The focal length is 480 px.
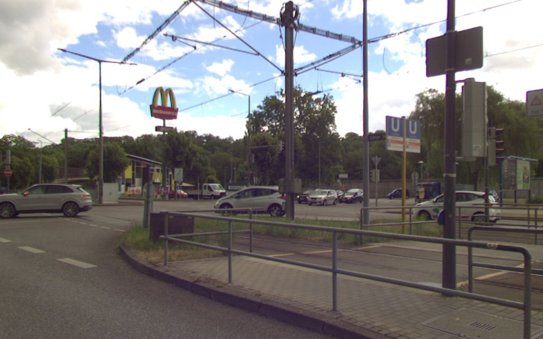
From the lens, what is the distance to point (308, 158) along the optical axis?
247ft

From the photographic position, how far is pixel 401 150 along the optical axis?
13175 millimetres

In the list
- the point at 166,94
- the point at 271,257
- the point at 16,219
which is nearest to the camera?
the point at 271,257

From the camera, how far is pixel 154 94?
214 feet

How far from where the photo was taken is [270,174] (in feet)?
232

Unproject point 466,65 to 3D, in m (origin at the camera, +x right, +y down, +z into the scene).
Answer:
(2.36, -1.23, 5.81)

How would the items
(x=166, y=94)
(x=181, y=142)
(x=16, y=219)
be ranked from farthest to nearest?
(x=166, y=94), (x=181, y=142), (x=16, y=219)

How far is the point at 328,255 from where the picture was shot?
9.69m

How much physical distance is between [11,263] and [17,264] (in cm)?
17

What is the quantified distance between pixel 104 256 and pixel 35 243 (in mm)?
4206

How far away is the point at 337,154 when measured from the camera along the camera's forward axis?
70.7m

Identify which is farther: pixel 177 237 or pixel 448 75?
pixel 177 237

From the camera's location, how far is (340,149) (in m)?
70.9

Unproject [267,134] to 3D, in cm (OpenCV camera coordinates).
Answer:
(-56, -503, 7053)

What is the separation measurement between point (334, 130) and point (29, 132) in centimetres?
3998

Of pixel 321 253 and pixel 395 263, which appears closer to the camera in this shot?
pixel 395 263

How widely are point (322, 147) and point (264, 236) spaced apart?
190 ft

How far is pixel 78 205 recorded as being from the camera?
2420 cm

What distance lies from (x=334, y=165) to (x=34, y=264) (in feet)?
207

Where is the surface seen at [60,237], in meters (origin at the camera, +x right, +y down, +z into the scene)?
(-6.50, 2.04, 14.61)

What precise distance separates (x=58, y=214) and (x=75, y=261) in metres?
15.6

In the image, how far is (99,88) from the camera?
1474 inches
